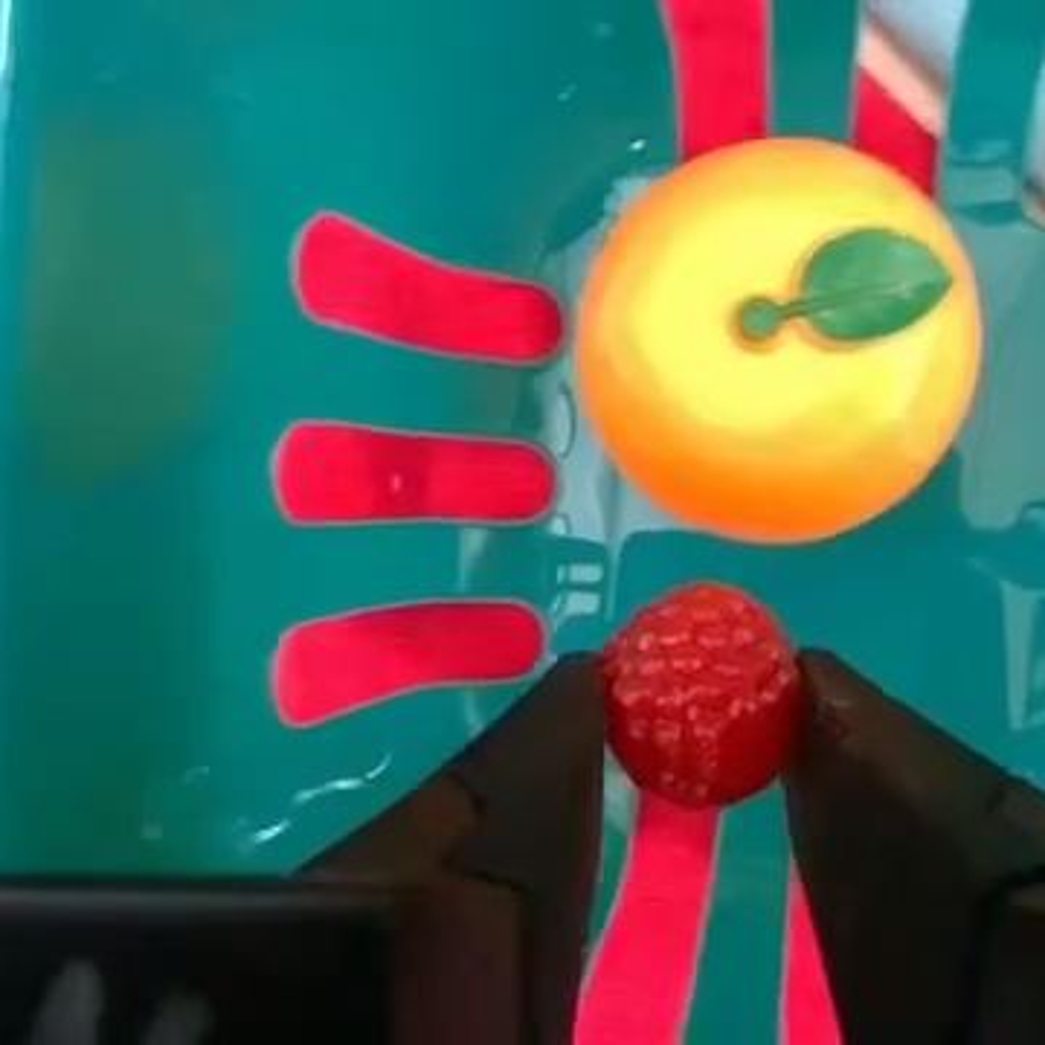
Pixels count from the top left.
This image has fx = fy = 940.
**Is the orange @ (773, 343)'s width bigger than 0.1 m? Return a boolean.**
false

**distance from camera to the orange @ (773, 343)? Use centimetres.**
11

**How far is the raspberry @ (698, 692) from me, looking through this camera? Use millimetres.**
94

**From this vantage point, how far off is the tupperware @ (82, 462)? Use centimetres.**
9

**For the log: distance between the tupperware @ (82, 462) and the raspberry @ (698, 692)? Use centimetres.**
6

